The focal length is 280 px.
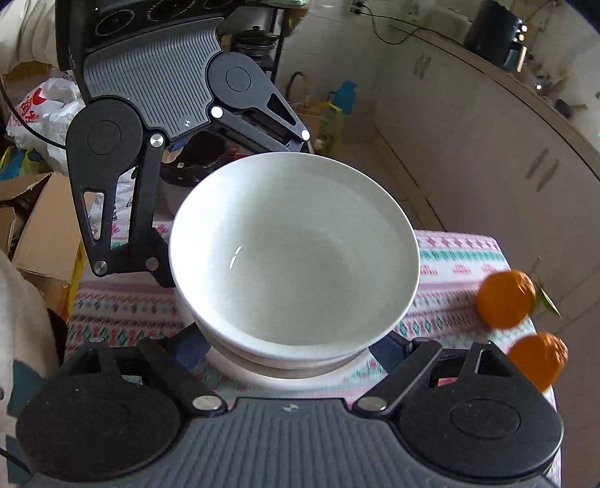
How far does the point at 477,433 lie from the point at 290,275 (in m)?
0.12

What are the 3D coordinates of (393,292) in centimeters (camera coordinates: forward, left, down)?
(11.3, -4.4, 1.5)

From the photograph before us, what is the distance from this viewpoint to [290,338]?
0.12 m

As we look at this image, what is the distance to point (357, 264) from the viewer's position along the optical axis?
0.14m

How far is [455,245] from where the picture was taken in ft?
1.18

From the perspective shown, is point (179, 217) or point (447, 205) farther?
point (447, 205)

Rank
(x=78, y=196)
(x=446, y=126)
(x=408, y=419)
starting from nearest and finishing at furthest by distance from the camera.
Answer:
(x=408, y=419) → (x=78, y=196) → (x=446, y=126)

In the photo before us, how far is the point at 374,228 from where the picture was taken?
0.14 metres

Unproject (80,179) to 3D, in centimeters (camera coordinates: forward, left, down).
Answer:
(9.7, 9.5, -3.5)

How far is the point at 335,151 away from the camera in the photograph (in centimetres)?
118.1

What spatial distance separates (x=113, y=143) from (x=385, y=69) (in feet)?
5.85

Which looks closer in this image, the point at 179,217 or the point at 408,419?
the point at 408,419

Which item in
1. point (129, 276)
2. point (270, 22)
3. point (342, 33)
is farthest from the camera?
point (342, 33)

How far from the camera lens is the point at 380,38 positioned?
120.7cm

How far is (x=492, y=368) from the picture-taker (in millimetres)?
68

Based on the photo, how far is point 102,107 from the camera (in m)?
0.10

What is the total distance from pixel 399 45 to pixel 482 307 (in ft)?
5.24

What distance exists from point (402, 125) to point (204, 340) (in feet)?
5.14

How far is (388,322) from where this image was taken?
9.6 cm

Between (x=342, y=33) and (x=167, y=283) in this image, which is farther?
(x=342, y=33)

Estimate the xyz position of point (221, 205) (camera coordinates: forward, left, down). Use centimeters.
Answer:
(13.0, 3.3, -2.5)

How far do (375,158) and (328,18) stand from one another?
2.934 ft

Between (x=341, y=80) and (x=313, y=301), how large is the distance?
1734mm
